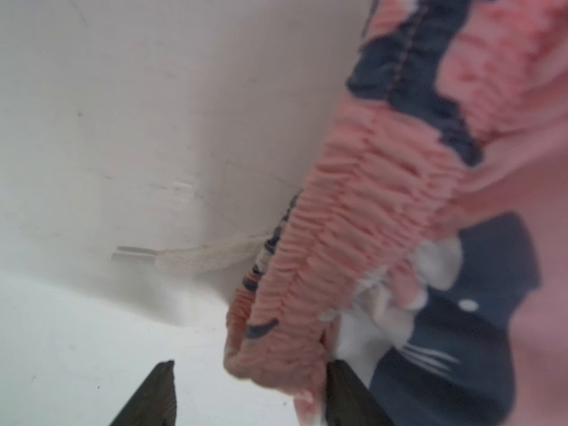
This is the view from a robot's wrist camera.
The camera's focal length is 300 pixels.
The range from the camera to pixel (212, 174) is 8.1 centimeters.
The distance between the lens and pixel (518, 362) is 8.7 centimeters.
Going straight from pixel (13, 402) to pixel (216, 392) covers 9.6 centimeters.
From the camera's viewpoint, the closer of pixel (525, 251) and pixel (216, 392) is pixel (525, 251).
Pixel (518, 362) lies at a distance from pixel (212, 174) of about 9.4 centimeters.
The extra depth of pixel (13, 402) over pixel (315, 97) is 5.3 centimeters.
